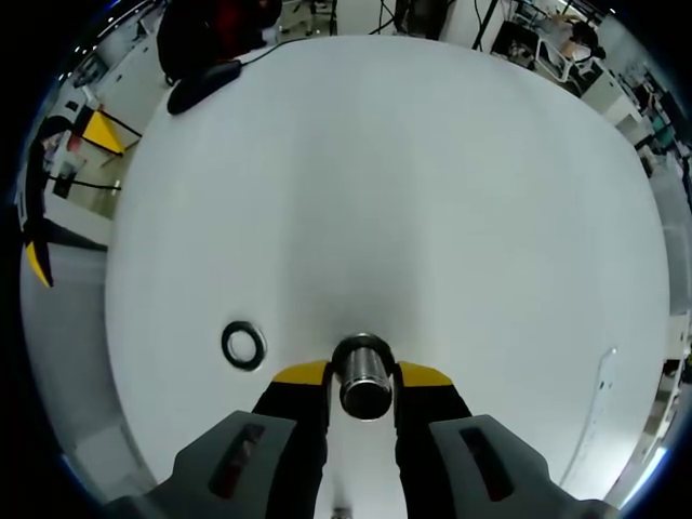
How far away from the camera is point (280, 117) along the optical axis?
0.543 ft

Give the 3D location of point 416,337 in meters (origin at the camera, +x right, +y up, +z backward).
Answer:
(0.039, -0.046, -0.135)

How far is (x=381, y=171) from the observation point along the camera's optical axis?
154 mm

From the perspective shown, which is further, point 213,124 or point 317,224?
point 213,124

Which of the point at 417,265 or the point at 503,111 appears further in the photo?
the point at 503,111

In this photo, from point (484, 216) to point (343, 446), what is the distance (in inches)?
7.59

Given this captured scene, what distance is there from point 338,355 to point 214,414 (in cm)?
11.8

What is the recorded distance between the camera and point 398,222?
147mm

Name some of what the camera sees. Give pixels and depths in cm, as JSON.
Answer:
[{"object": "large upright bolt", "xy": [367, 381], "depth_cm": 7.2}]

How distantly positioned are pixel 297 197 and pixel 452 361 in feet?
0.500

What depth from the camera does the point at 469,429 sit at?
0.049 metres

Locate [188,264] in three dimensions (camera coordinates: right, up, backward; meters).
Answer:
(-0.129, 0.000, -0.145)

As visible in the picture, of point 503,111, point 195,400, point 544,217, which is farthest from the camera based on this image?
point 503,111

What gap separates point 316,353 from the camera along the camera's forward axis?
0.134 m

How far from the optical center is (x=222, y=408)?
0.127 meters

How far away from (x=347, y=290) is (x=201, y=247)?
0.381 feet

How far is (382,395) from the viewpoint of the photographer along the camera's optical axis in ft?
0.232

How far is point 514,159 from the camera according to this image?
157mm
